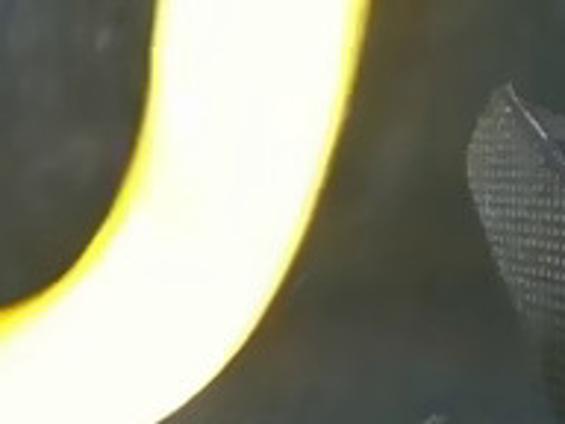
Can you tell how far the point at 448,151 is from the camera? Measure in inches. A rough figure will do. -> around 8 in
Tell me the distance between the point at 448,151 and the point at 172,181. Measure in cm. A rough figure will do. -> around 6 cm
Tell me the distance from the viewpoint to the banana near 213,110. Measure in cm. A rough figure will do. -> around 17 cm
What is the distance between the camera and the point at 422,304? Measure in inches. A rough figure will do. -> around 8 in
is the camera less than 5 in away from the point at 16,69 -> no
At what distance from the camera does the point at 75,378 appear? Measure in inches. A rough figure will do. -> around 8 in
